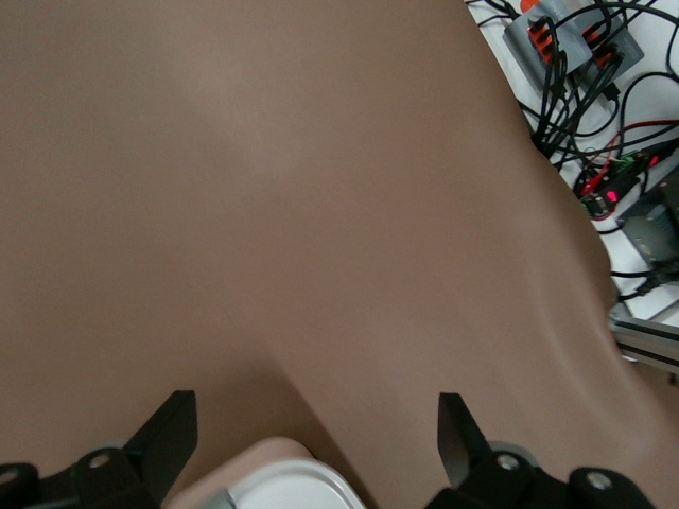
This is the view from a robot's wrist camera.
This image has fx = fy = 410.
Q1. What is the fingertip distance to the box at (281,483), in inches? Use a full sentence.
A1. From the fingertips, the distance to the box at (281,483) comes to 9.5 in.

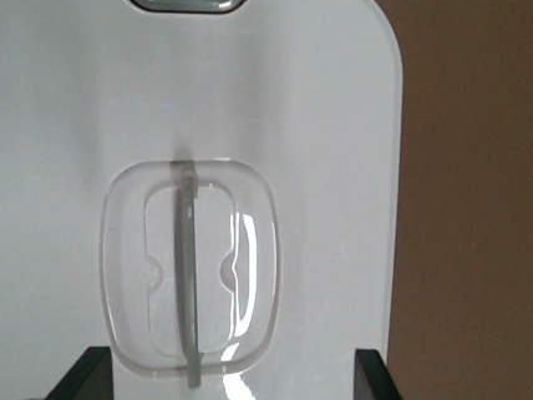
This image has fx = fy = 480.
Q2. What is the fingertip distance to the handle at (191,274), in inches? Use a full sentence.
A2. From the fingertips, the distance to the handle at (191,274) comes to 4.0 in.

